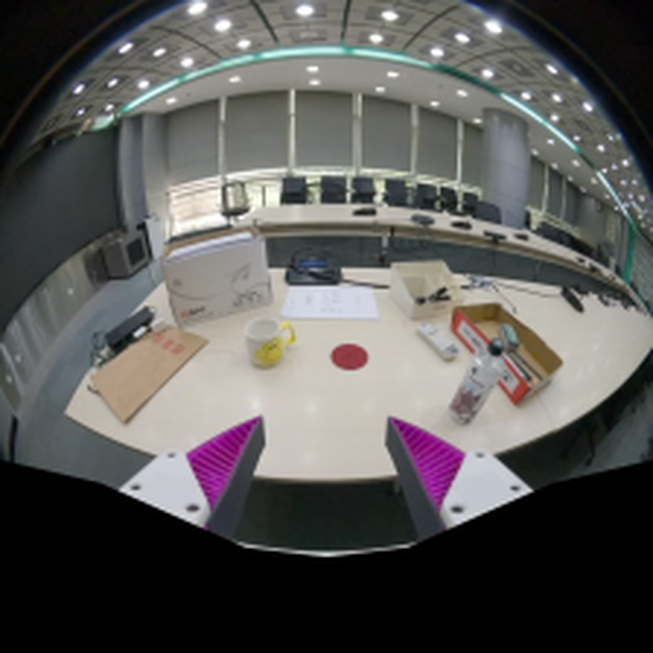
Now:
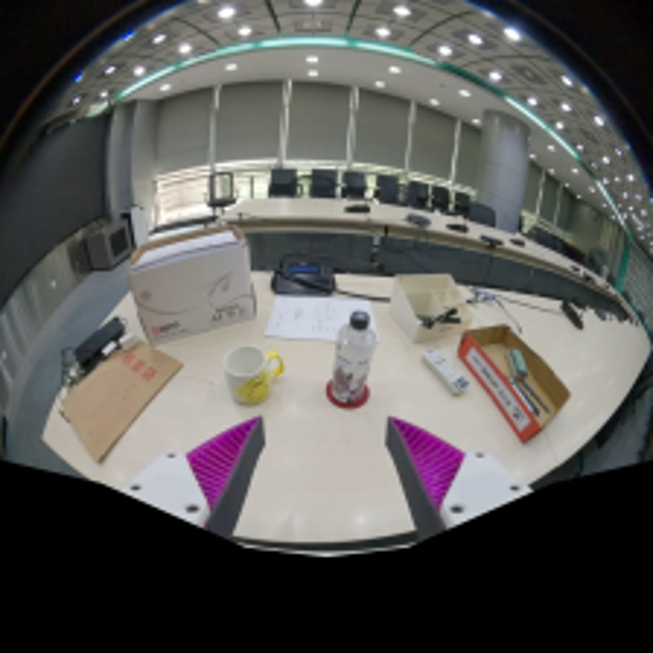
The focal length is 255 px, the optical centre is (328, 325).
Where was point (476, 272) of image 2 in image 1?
[482, 267]
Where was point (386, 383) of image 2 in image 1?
[383, 350]
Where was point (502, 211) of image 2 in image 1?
[508, 208]
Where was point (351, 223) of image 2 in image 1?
[359, 225]
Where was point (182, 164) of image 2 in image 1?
[194, 176]
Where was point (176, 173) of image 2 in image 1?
[187, 185]
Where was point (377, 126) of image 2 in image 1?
[382, 131]
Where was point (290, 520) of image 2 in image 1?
[295, 457]
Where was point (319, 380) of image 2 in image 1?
[325, 349]
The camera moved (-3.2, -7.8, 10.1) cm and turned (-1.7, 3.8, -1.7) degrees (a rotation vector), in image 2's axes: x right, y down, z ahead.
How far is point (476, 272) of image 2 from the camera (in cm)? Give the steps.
Same point in image 1: (482, 267)
Lens distortion: too large to triangulate
Depth by eye ≈ 218.8 cm
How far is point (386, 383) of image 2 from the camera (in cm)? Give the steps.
Same point in image 1: (383, 350)
Lens distortion: small
Corrected for the turn = (383, 350) rotated by (1.7, -3.8, 1.7) degrees = (365, 343)
Parallax in y = 343 − 383 = -40 px
Pixels from centre = 343 − 325 = 18 px
Depth = (focal length × move down − pixels from centre × move ahead) ÷ parallax = (255 × (-7.8) − 18 × 10.1) ÷ (-40) = (-1989 − 181.8) ÷ (-40) = -2170.8 ÷ (-40) = 54.3 cm
